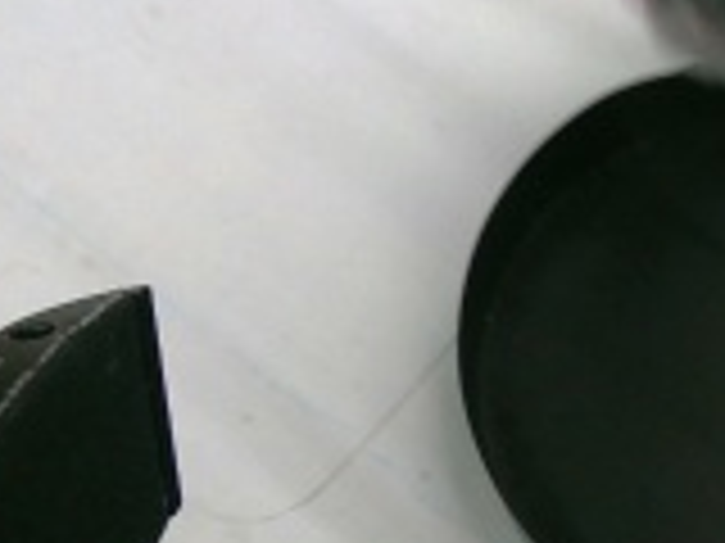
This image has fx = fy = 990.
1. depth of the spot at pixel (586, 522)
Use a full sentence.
The spot at pixel (586, 522) lies at roughly 22.9 centimeters from the camera.
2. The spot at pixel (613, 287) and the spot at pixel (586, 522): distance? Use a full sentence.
The estimated distance from the spot at pixel (586, 522) to the spot at pixel (613, 287) is 6.3 centimeters.
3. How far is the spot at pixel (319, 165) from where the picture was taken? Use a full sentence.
The distance between the lens and the spot at pixel (319, 165) is 29.4 centimeters.
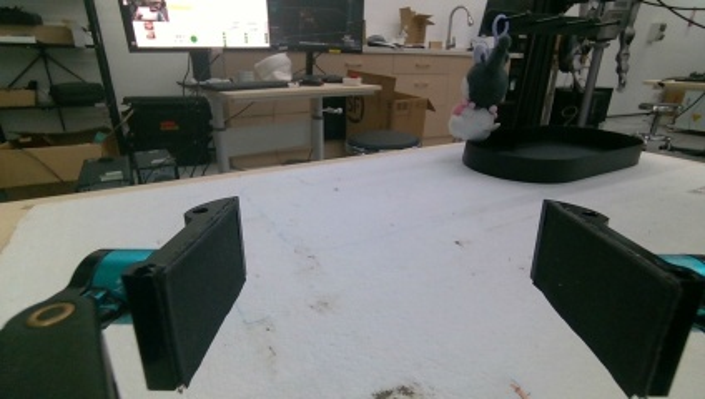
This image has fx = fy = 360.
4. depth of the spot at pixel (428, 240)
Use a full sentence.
The spot at pixel (428, 240) lies at roughly 30.1 centimeters from the camera.
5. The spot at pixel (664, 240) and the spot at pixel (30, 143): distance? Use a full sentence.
The estimated distance from the spot at pixel (30, 143) to the spot at pixel (664, 240) is 257.3 centimeters.
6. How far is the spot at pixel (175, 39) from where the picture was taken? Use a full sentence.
The distance between the lens and the spot at pixel (175, 39) is 138.8 centimeters.
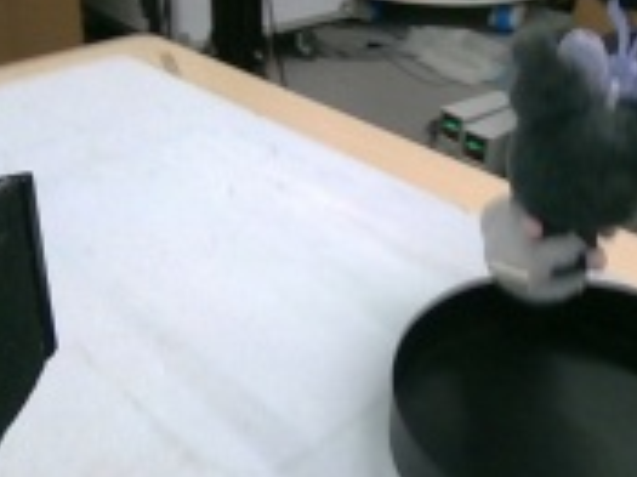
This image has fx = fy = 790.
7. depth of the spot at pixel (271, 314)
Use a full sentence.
The spot at pixel (271, 314) lies at roughly 40.4 centimeters from the camera.
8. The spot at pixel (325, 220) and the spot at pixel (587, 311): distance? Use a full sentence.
The estimated distance from the spot at pixel (587, 311) to the spot at pixel (325, 220) is 16.6 centimeters.
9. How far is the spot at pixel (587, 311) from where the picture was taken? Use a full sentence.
The distance between the lens and the spot at pixel (587, 311) is 38.4 centimeters.
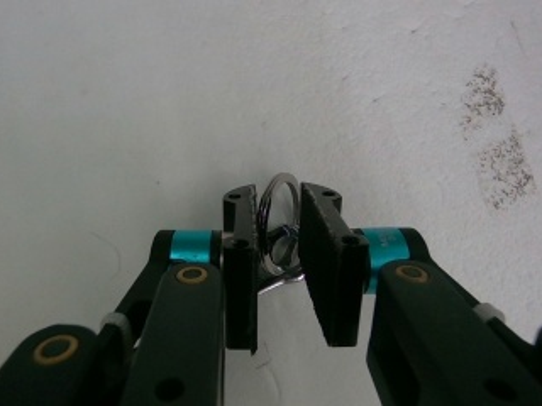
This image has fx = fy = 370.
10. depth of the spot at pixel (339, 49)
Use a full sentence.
The spot at pixel (339, 49) lies at roughly 13.6 centimeters from the camera.
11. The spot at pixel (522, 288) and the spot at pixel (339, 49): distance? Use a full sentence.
The estimated distance from the spot at pixel (339, 49) to the spot at pixel (522, 288) is 10.7 centimeters.
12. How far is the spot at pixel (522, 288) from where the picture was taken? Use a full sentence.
The distance between the lens and the spot at pixel (522, 288) is 13.8 centimeters.
